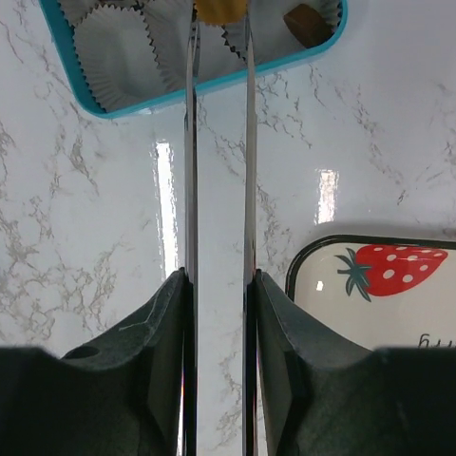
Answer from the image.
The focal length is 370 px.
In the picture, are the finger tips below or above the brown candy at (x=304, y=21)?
Below
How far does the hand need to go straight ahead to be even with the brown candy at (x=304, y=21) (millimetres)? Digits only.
183
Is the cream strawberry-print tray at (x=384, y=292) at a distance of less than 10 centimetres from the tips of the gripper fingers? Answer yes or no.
No
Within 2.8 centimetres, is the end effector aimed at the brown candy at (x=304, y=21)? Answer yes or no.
No
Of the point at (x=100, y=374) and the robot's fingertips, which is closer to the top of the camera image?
The robot's fingertips
